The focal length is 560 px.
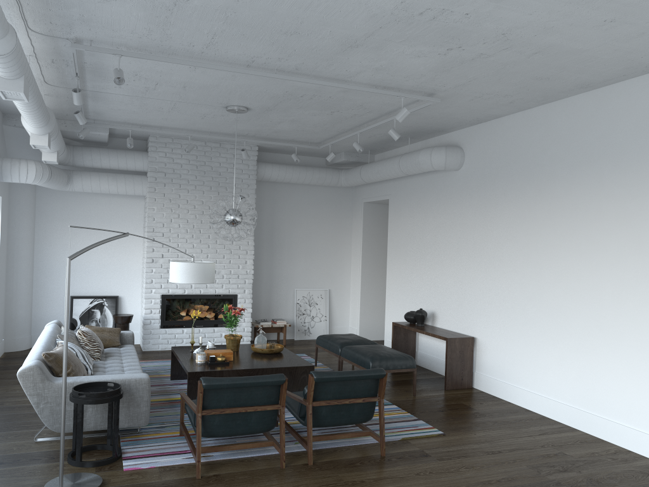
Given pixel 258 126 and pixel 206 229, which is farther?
pixel 206 229

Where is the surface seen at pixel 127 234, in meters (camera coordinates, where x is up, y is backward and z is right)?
(0.06, -4.27, -1.49)

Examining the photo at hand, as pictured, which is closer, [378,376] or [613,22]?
[613,22]

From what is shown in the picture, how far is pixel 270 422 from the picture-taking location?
4281 millimetres

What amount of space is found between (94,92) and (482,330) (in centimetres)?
516

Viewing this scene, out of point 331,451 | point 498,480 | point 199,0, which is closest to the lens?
point 199,0

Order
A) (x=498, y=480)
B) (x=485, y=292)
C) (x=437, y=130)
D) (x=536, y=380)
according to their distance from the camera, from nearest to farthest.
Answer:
(x=498, y=480), (x=536, y=380), (x=485, y=292), (x=437, y=130)

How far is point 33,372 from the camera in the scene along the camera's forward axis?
169 inches

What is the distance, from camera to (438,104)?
6070 millimetres

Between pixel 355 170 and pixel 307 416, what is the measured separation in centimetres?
554

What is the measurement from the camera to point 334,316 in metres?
10.2

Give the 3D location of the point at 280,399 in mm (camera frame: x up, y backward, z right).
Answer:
(-1179, -4257, -334)

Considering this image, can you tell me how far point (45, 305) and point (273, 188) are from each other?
4.01m

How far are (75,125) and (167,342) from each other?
335 cm

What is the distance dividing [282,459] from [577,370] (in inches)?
119

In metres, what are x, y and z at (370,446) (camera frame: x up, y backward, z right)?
(-1.70, -4.72, 0.39)

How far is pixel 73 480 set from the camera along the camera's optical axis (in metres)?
3.78

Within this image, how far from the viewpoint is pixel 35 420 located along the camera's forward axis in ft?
16.7

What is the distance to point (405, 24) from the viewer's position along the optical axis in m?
3.91

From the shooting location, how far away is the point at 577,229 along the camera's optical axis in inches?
214

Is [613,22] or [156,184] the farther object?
[156,184]

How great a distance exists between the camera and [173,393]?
6082 millimetres

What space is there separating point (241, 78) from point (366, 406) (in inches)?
126
